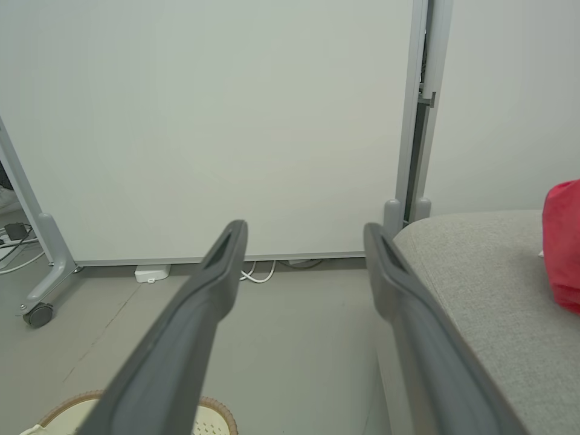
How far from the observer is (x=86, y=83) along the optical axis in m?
0.670

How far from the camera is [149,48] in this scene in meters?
0.627

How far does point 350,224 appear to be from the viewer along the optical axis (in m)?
0.800

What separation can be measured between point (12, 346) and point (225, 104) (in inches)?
31.47

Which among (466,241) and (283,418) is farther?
(283,418)

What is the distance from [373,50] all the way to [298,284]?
62.3 centimetres

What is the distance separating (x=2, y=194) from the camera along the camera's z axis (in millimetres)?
1525

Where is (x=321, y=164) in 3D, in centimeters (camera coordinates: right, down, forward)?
(7.6, -13.1, 72.4)

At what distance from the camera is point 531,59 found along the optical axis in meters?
0.579

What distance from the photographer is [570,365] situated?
0.684 feet

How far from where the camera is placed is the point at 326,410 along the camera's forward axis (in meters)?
0.545

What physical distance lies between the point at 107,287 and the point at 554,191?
1.072 m

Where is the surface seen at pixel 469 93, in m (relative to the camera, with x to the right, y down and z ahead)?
(0.396, -0.275, 0.623)

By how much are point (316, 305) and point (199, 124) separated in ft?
1.763

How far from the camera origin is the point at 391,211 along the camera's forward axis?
770mm

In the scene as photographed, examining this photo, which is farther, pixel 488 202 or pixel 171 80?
pixel 488 202

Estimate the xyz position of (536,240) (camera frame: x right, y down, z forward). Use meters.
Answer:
(0.310, 0.029, 0.348)

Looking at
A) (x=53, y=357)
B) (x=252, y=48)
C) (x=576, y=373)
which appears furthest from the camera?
(x=53, y=357)

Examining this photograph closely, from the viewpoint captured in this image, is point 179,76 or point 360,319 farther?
point 360,319

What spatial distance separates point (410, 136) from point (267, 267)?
1.851 ft

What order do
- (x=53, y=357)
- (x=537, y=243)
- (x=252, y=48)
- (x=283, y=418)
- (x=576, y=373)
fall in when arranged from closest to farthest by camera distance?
(x=576, y=373), (x=537, y=243), (x=283, y=418), (x=252, y=48), (x=53, y=357)

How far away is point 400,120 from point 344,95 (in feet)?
0.469

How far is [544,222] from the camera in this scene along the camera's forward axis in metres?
0.268
